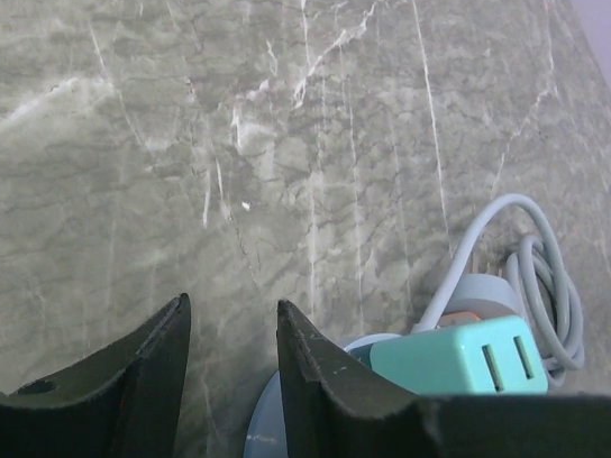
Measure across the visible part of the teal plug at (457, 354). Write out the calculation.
Actual span ≈ 5.2 cm
Endpoints: (370, 354), (539, 354)
Apparent span = 539 − 370 = 169 px
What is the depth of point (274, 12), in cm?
22.8
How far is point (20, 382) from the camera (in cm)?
12.4
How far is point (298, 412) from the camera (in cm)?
9.4
